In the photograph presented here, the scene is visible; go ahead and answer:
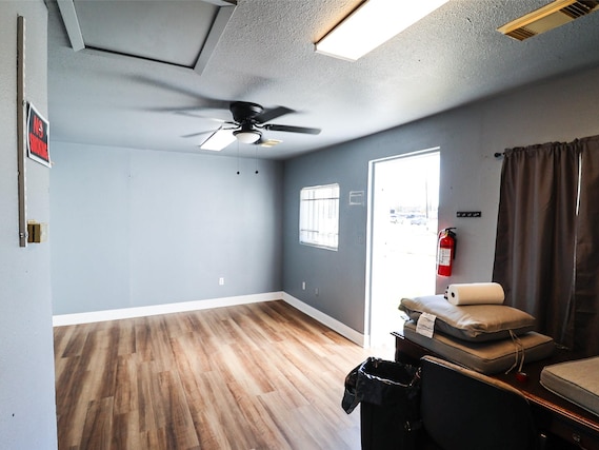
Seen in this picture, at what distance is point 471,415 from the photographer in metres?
1.29

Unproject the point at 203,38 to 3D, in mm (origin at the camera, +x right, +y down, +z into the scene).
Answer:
(-491, -957, 1664)

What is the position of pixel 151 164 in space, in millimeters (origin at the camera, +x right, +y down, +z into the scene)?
(-2216, -898, 4856)

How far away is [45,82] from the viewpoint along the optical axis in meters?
1.44

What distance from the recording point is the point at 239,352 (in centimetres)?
368

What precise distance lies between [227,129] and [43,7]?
1.66 meters

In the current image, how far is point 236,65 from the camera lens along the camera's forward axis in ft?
6.43

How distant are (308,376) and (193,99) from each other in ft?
8.83

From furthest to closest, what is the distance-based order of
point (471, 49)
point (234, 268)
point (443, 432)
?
point (234, 268) > point (471, 49) > point (443, 432)

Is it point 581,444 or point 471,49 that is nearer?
point 581,444

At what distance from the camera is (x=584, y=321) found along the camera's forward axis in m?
1.87

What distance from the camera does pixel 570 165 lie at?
1967 millimetres

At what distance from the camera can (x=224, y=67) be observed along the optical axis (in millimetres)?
1983

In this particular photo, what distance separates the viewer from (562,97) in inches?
79.8

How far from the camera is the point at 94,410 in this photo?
2568 mm

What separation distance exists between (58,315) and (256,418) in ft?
11.5

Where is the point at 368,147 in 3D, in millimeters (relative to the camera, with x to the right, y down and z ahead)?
(808, -903, 3739)

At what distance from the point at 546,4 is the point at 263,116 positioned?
1979 millimetres

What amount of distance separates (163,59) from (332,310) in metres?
3.59

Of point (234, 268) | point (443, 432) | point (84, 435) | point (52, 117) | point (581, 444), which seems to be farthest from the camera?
point (234, 268)

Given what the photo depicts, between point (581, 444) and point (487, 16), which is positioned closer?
point (581, 444)

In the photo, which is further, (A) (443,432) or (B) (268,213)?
(B) (268,213)

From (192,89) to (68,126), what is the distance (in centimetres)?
207
